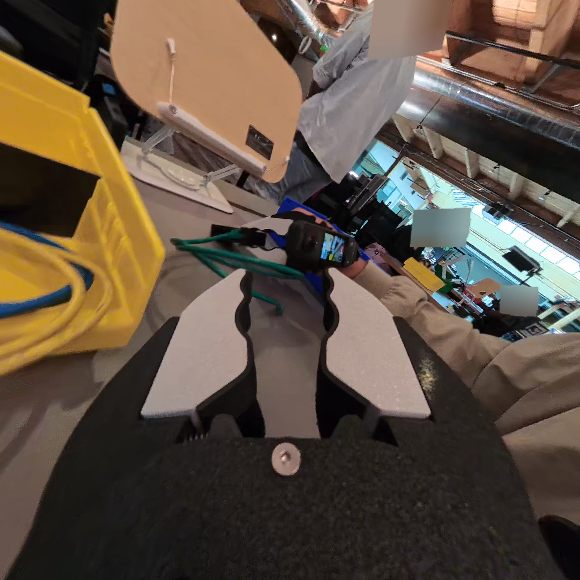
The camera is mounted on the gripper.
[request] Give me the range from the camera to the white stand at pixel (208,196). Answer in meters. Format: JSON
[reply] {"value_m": 0.565}
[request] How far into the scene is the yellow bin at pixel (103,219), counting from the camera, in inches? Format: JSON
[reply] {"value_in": 8.1}
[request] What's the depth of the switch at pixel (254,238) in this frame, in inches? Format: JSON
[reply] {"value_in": 16.0}
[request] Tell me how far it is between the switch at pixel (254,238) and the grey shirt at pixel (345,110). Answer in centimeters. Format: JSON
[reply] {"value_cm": 92.8}
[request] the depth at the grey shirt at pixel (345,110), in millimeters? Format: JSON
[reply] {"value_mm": 1000}
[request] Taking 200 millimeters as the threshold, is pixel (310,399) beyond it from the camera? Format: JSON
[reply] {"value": true}
